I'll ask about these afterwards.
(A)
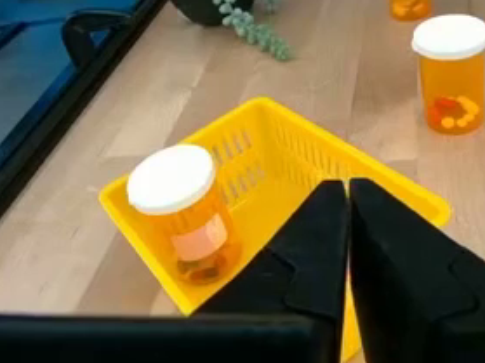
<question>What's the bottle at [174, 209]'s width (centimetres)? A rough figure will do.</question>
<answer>4 cm</answer>
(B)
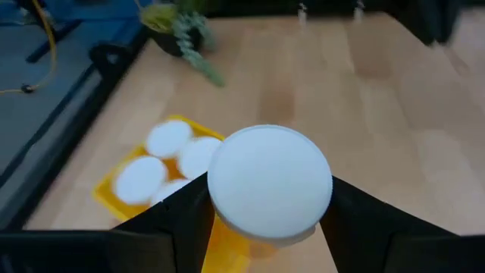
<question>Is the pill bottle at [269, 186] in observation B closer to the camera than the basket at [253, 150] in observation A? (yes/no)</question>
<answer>yes</answer>
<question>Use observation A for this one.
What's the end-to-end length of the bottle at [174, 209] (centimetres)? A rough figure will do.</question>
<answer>7 cm</answer>
